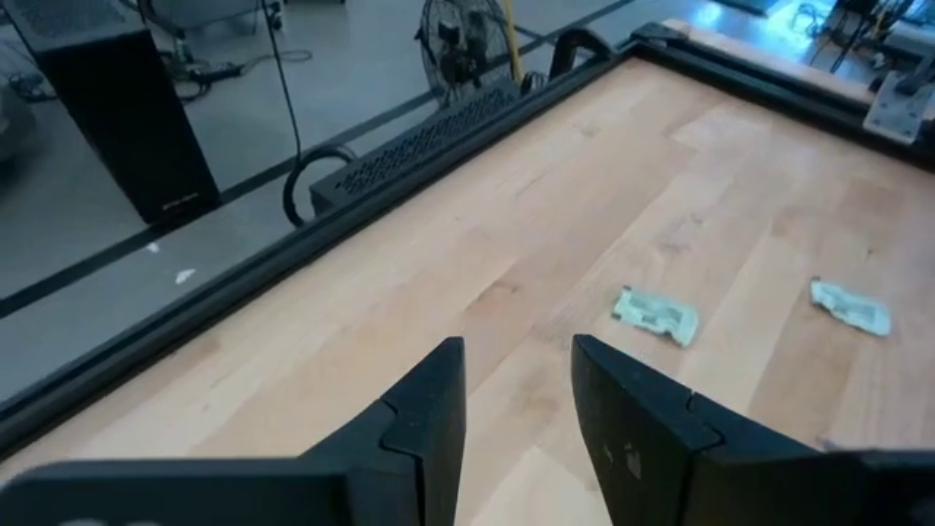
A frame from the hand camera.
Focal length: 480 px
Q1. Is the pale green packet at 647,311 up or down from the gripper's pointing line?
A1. Down.

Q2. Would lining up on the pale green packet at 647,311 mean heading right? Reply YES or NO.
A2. YES.

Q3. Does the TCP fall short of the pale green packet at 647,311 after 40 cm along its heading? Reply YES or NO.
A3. NO.

